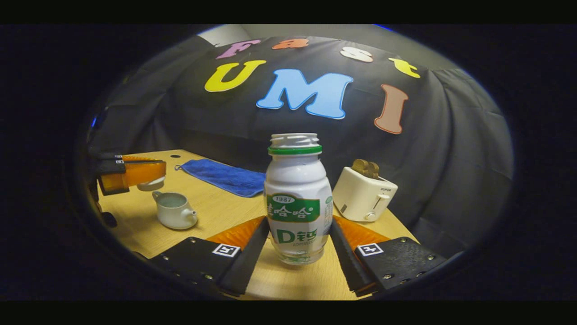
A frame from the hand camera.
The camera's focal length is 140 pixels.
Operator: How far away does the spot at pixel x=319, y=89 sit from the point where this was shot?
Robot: It's roughly 42.0 centimetres from the lens.
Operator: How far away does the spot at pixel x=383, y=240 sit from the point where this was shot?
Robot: It's roughly 7.4 centimetres from the lens.
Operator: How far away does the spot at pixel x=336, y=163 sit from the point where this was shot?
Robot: It's roughly 50.2 centimetres from the lens.
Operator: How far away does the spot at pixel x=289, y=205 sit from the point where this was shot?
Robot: It's roughly 9.8 centimetres from the lens.
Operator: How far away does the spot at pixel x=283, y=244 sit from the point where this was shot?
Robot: It's roughly 11.5 centimetres from the lens.
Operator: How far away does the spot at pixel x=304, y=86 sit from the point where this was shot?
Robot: It's roughly 42.4 centimetres from the lens.
